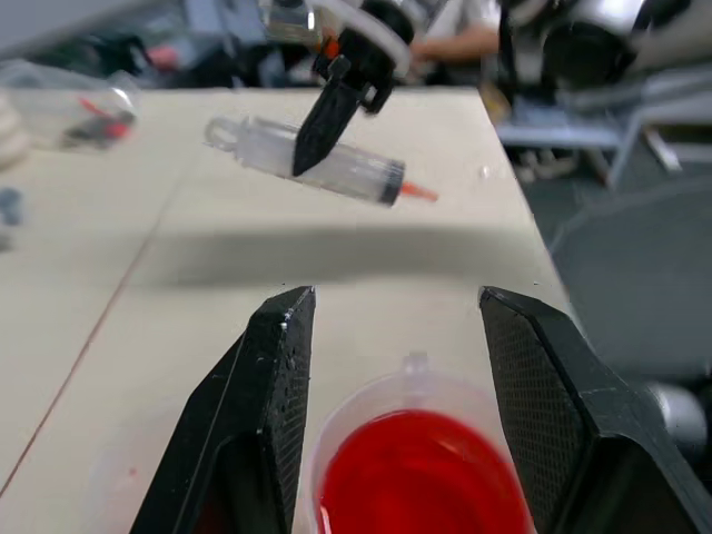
Give the 3D distance separating the surface at (x=367, y=423) and the surface at (x=528, y=227). [cm] Answer in JSON.

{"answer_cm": 30}

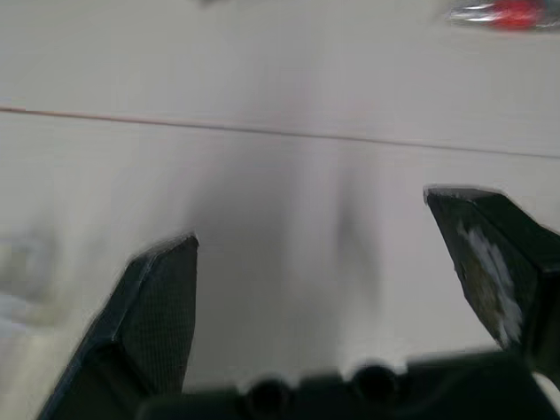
Give the 3D distance separating the surface at (x=77, y=215) and the surface at (x=61, y=128). [cm] Answer in JSON.

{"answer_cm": 6}

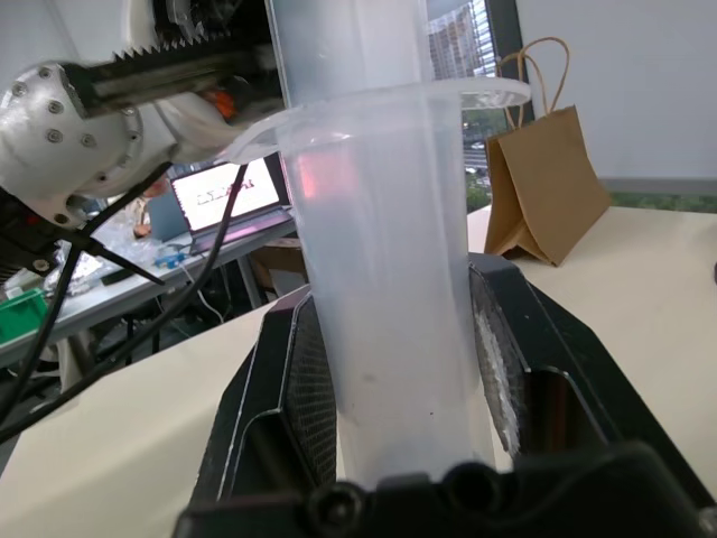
Give the 3D distance separating the surface at (x=286, y=370) and the surface at (x=50, y=120). [cm] Answer in JSON.

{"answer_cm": 17}

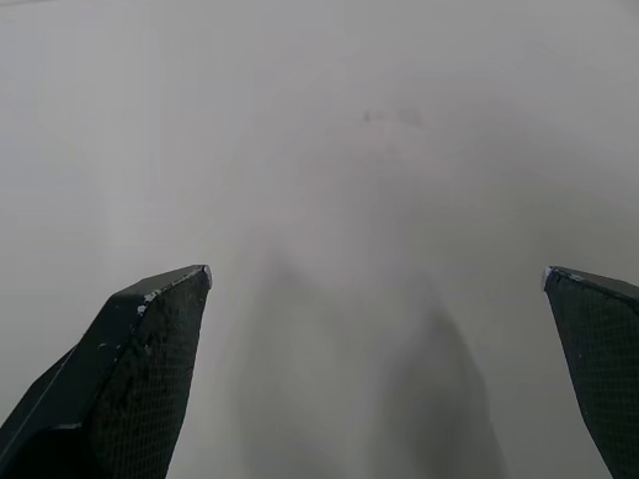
Give the 3D distance separating the surface at (x=186, y=382) and the surface at (x=341, y=400). [cm] Answer in JSON.

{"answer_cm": 4}

